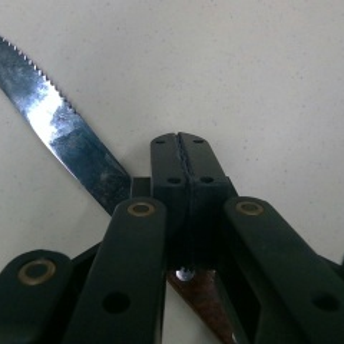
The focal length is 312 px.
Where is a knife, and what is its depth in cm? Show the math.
Pixel: (45, 118)
Endpoints: (26, 118), (57, 91)
Apparent span = √((57 - 26)² + (118 - 91)²) = 41 px
Real span ≈ 1.5 cm
Distance = focal length · real span / apparent span = 312 · 1.5 / 41 = 11.4 cm
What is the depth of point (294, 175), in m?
0.113
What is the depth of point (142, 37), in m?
0.112
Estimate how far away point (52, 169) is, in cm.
11.0
